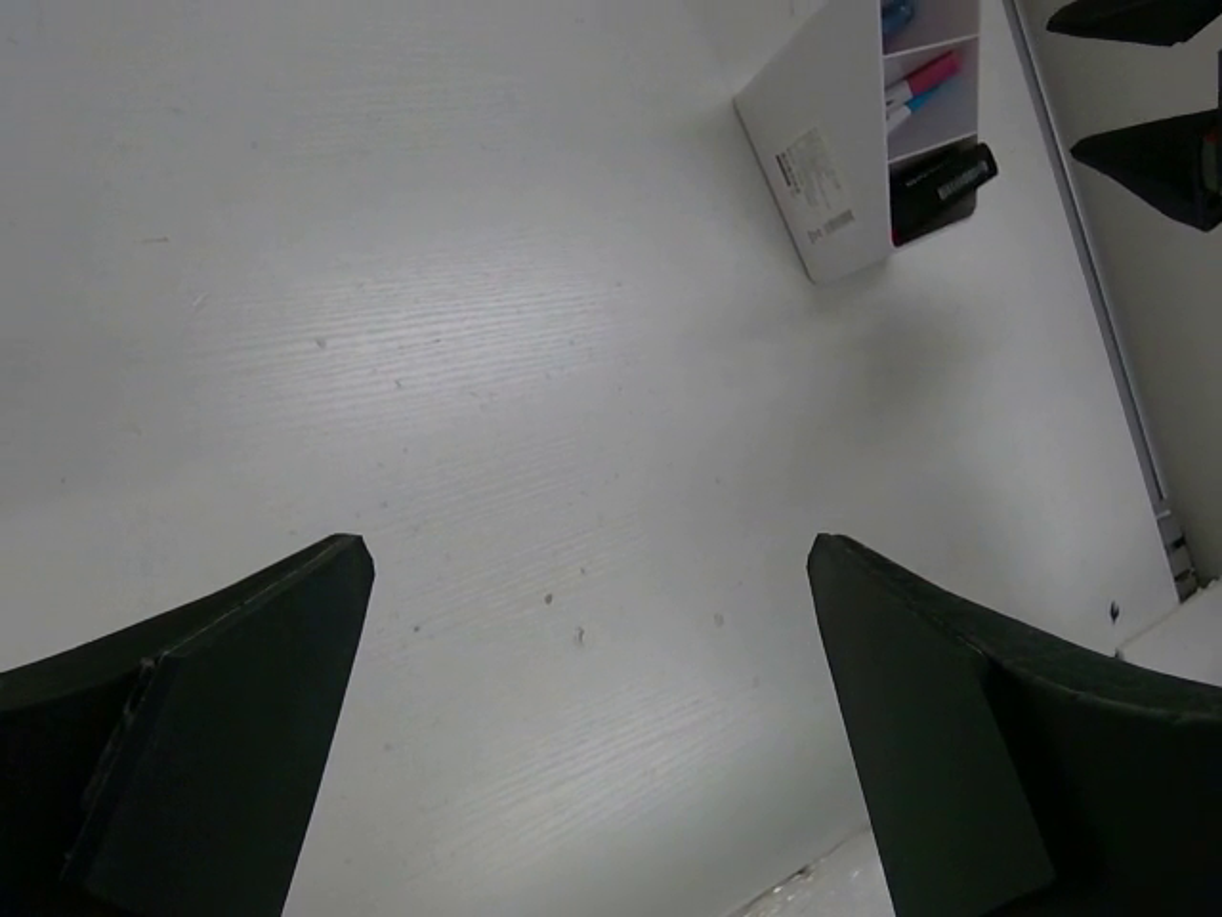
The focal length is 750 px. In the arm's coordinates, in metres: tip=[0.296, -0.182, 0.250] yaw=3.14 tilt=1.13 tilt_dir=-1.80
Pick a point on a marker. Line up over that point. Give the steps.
Marker: at (927, 77)
Going straight down, the gripper lands at: (390, 587)
Gap right in the picture: about 0.290 m
Gap up in the picture: about 0.309 m
Picture right, in the arm's axes = (cos(yaw), sin(yaw)) = (cos(3.14), sin(3.14)) = (-1.000, 0.002)
Picture up, in the arm's axes = (-sin(yaw), cos(yaw)) = (-0.002, -1.000)
Move = gap right * picture right + gap up * picture up = 0.290 * (-1.000, 0.002) + 0.309 * (-0.002, -1.000) = (-0.291, -0.308) m
New position = tip + move = (0.296, -0.182) + (-0.291, -0.308) = (0.005, -0.490) m
Length of the move = sqrt((-0.291)^2 + (-0.308)^2) = 0.424 m
Lined up before moving (within 0.02 m)? 0.424 >= 0.02, so no
